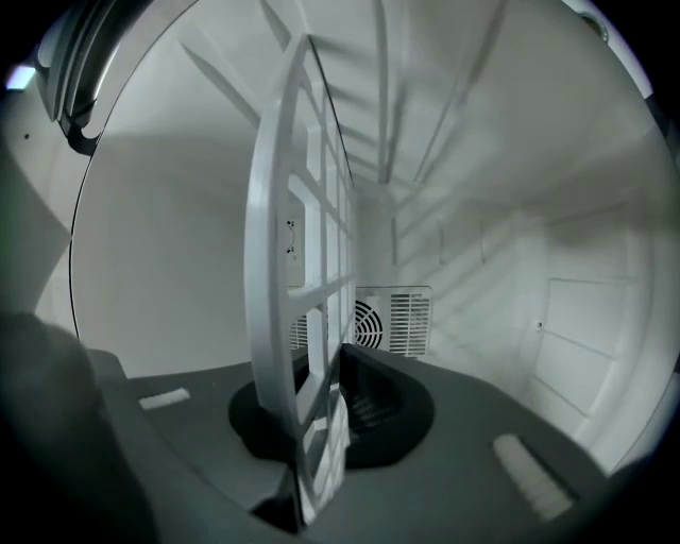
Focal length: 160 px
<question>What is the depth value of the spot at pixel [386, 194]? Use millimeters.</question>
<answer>About 183mm</answer>
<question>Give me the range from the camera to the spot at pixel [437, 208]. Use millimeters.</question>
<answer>About 173mm</answer>
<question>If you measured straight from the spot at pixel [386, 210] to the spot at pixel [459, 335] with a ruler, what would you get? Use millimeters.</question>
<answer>About 185mm</answer>
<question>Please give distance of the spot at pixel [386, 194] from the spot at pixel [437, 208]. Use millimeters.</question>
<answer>About 66mm</answer>
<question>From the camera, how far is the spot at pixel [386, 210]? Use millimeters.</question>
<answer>About 185mm</answer>
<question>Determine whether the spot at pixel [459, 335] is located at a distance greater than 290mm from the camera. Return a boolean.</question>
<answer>False</answer>
